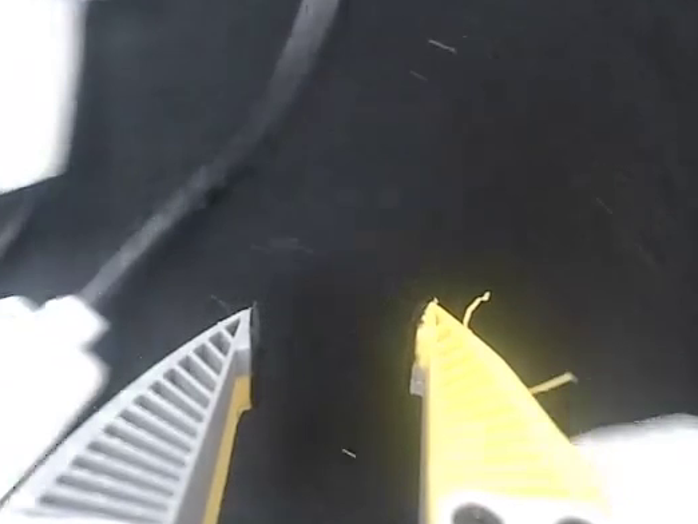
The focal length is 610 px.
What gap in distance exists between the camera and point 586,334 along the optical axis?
0.594 feet

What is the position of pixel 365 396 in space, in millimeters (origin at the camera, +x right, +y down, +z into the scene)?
(4, 36, 164)

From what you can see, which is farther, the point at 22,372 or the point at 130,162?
the point at 130,162

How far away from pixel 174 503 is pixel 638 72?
0.192 meters

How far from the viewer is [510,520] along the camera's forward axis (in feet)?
0.258

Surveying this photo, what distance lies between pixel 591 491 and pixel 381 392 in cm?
8.3

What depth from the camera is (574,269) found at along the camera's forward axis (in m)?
0.184

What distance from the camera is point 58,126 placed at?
5.42 inches

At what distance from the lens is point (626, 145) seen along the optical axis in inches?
7.66

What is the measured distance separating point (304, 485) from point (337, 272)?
0.056 metres

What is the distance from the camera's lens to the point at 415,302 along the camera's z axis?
0.171 meters

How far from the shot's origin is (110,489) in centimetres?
7.8

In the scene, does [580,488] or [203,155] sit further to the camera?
[203,155]

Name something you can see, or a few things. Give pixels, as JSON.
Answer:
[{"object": "black cord", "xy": [229, 158]}]

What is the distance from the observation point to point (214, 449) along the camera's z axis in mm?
94

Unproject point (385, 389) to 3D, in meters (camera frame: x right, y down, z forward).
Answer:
(0.010, 0.034, 0.165)

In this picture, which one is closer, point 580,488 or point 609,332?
point 580,488
